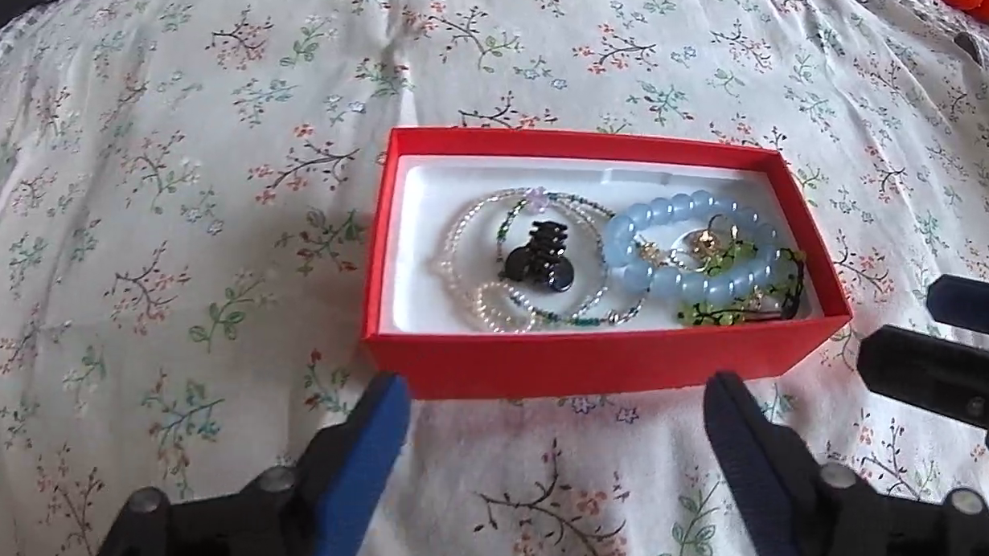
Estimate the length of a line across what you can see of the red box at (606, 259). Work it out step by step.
Actual size: about 10.6 cm
Endpoints: (606, 134), (606, 392)
Apparent size = 392 - 134 = 258 px
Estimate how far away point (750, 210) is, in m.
0.209
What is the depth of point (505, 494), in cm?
16.4
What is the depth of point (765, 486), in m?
0.076
